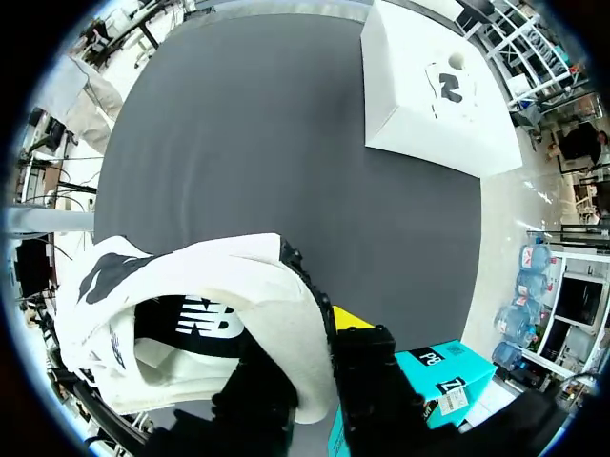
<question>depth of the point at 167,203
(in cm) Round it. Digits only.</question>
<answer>29</answer>
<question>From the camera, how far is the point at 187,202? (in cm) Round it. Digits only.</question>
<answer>30</answer>
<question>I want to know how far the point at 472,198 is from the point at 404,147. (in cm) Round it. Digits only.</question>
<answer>22</answer>
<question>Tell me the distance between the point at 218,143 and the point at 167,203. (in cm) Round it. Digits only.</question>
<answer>15</answer>
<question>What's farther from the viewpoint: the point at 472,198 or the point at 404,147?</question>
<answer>point at 472,198</answer>
